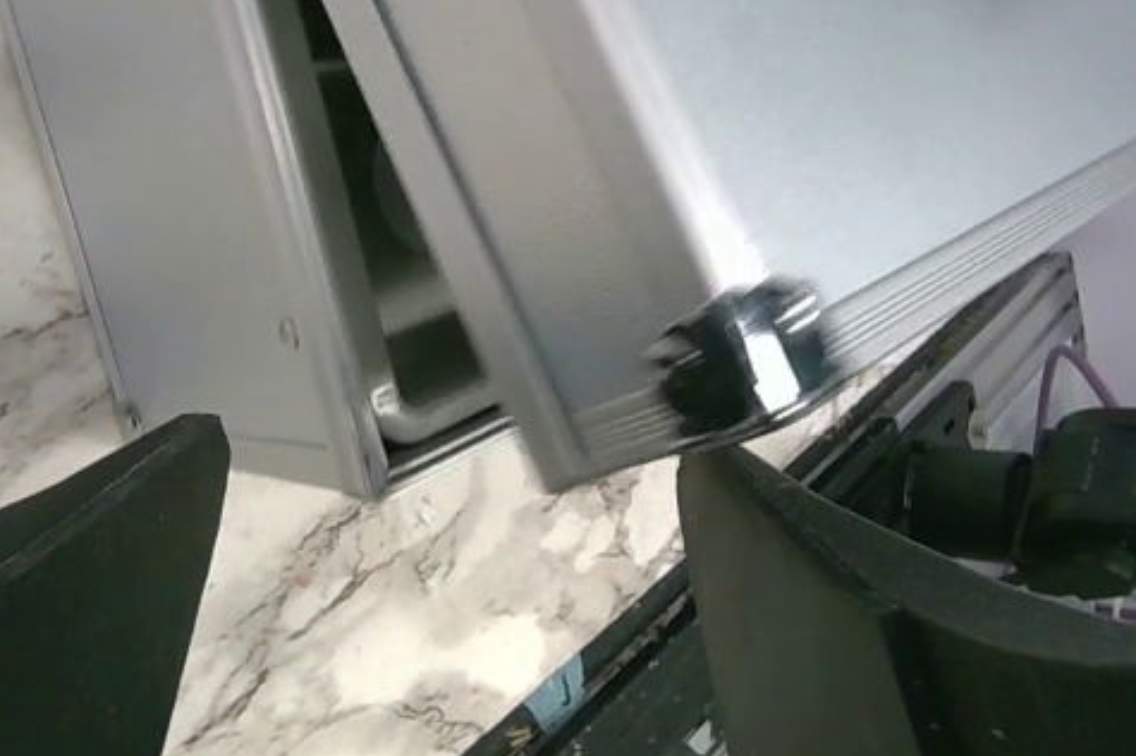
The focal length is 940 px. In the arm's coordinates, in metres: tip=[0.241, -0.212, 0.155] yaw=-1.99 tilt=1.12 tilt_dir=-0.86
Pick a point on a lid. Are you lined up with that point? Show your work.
Lid: pixel (859, 58)
Going straight down, the gripper lands at: (442, 449)
Offset right in the image ≈ 0.039 m
Offset up in the image ≈ 0.059 m
Image right, in the arm's axes = (cos(yaw), sin(yaw)) = (cos(-1.99), sin(-1.99)) = (-0.407, -0.913)
Image up, in the arm's axes = (-sin(yaw), cos(yaw)) = (0.913, -0.407)
Move = offset right * image right + offset up * image up = 0.039 * (-0.407, -0.913) + 0.059 * (0.913, -0.407) = (0.038, -0.060) m
Goal = tip + move = (0.241, -0.212) + (0.038, -0.060) = (0.279, -0.272) m
Distance to move = sqrt(0.038^2 + (-0.060)^2) = 0.071 m
Lined up (within 0.02 m)? 0.071 >= 0.02, so no
